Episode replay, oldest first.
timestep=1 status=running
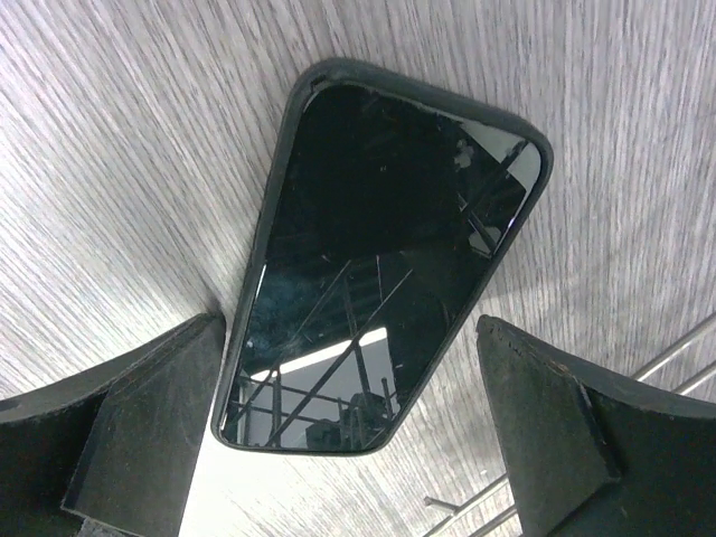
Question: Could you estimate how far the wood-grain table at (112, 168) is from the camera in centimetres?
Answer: 11.4 centimeters.

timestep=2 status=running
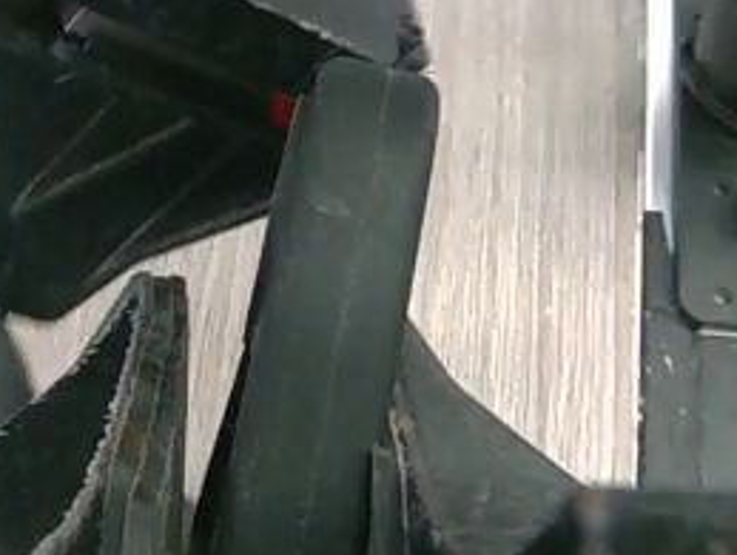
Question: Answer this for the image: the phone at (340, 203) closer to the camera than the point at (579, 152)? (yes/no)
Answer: Yes.

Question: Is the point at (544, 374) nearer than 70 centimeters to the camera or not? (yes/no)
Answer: Yes.

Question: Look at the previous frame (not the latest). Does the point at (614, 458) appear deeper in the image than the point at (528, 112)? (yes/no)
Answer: No.

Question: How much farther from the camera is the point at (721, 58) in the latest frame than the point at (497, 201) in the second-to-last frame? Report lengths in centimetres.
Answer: 26.9 centimeters.

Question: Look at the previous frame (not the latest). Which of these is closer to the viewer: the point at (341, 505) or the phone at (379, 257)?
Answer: The phone at (379, 257).

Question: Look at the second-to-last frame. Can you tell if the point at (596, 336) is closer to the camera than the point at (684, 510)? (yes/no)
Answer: No.

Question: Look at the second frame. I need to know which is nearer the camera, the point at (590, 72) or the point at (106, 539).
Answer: The point at (106, 539).

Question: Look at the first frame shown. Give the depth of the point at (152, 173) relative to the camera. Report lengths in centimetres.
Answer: 11.7 centimeters.

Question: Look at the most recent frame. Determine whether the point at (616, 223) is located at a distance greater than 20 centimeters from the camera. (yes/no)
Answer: Yes.

